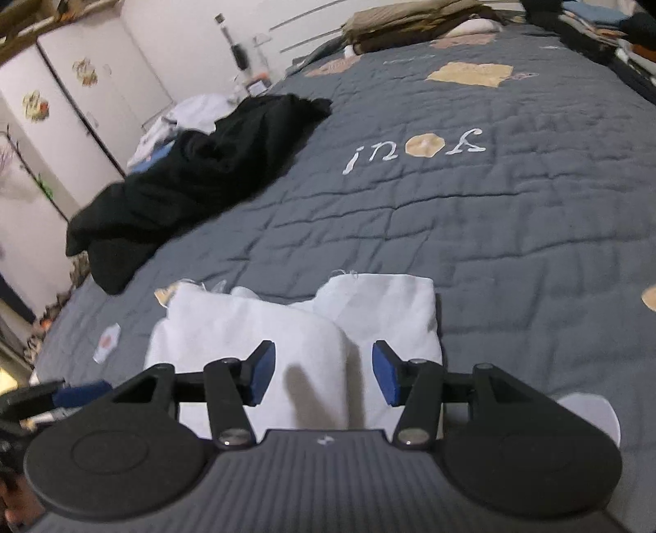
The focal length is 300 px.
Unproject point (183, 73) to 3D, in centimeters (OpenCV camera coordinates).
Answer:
(-108.8, -154.0, 177.8)

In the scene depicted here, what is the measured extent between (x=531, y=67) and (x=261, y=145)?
0.662 metres

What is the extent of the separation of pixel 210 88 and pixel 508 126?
7.275 ft

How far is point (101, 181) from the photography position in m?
1.588

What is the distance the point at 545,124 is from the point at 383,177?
0.266 m

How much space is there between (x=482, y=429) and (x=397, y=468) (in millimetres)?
22

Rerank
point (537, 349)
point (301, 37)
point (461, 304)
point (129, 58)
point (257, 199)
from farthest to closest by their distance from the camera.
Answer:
point (129, 58) > point (301, 37) > point (257, 199) > point (461, 304) > point (537, 349)

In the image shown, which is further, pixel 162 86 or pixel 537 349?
pixel 162 86

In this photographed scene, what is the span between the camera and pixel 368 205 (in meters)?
0.342

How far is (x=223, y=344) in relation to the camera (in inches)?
8.87

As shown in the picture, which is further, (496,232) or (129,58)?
(129,58)

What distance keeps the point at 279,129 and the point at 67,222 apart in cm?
214.7

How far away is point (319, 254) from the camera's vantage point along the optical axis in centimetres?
31.9

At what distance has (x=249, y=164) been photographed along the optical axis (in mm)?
439

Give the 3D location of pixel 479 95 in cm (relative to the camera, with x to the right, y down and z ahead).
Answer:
(28.7, -33.3, 44.4)

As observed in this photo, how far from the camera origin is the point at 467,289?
224 mm

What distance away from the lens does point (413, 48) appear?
2.890 ft

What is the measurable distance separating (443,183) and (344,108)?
0.422m

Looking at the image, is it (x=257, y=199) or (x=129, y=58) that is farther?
(x=129, y=58)

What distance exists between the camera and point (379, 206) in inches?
13.14

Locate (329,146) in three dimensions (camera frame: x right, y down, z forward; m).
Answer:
(0.007, -0.218, 0.489)

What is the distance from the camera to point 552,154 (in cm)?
27.4

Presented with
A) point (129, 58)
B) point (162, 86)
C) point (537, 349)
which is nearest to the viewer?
point (537, 349)
